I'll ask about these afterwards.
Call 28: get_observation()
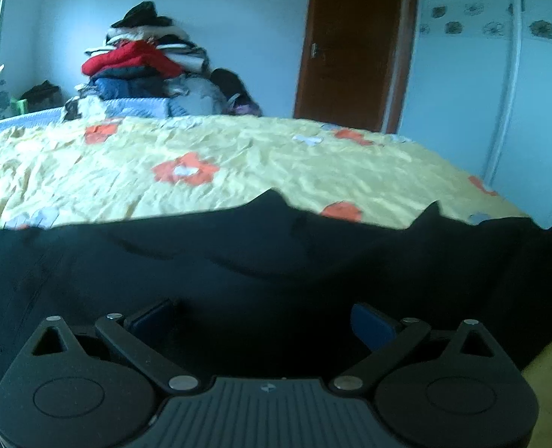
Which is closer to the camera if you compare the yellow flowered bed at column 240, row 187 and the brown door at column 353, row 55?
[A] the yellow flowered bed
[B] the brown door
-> [A]
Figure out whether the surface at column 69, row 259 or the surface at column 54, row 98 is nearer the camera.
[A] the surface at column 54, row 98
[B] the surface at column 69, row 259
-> [B]
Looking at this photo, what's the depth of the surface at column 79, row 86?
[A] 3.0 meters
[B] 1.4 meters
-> [B]
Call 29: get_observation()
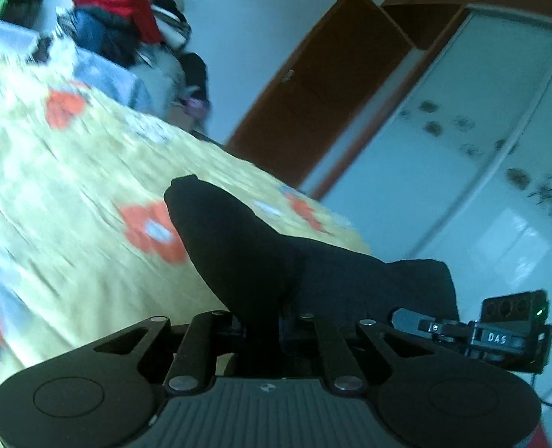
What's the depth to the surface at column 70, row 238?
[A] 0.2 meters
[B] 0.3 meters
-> [A]
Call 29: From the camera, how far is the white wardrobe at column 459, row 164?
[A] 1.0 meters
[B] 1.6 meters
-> [A]
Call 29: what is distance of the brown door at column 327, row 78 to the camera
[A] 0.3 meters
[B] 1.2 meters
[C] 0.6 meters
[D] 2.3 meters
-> [D]
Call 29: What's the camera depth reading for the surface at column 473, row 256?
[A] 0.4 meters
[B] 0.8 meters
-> [B]
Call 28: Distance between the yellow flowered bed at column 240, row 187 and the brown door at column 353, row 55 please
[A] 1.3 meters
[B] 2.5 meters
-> [B]
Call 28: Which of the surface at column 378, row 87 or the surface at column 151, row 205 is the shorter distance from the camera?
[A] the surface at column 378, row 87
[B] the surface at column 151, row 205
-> [B]
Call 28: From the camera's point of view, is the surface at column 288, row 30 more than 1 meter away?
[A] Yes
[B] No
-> [A]
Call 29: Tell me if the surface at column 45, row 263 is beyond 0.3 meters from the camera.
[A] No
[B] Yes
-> [A]
